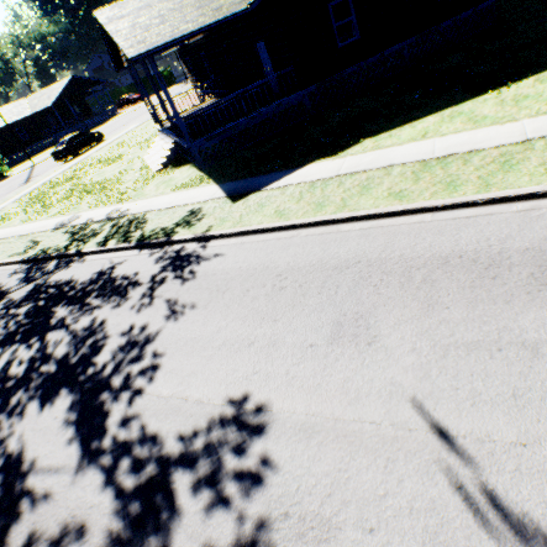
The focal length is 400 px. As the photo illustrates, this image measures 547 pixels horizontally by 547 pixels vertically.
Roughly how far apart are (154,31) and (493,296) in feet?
44.5

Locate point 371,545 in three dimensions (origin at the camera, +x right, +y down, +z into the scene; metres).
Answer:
(0.83, 2.31, 3.63)

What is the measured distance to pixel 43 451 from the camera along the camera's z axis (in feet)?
19.3

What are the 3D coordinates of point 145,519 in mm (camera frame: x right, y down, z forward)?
(-1418, 2664, 4521)

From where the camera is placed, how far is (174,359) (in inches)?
256

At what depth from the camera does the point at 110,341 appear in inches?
299

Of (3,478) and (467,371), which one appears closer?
(467,371)

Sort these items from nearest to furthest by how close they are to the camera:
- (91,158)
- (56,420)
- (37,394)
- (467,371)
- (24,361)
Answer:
(467,371) < (56,420) < (37,394) < (24,361) < (91,158)

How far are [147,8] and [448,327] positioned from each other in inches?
638

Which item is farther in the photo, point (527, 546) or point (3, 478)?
point (3, 478)

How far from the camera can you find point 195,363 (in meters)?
6.25

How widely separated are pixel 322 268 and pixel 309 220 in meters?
1.74

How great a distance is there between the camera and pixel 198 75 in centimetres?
2827

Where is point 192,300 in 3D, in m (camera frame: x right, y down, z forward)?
(-1.61, 0.50, 7.74)

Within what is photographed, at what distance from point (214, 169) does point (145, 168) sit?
19.9 feet

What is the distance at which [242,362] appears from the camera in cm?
591

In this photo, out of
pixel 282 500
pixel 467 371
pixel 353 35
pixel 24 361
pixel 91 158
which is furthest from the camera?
pixel 91 158

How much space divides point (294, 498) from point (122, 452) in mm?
2510

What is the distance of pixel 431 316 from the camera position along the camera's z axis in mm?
5366

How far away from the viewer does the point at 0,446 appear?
6.30 meters

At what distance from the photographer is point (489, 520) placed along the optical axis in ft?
11.4

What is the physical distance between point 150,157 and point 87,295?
12330mm

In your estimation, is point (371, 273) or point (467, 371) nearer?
point (467, 371)
